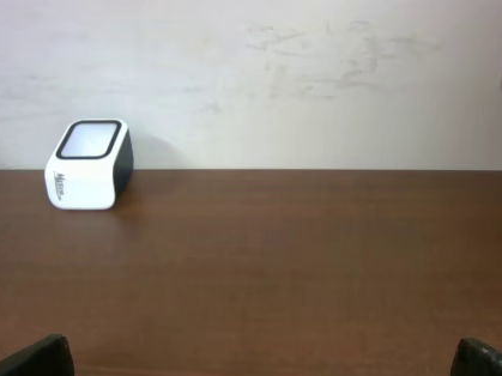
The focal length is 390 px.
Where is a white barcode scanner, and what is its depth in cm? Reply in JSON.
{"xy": [89, 168], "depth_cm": 49.4}
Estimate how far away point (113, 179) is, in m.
0.503
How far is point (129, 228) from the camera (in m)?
0.475
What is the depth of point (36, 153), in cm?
63.6
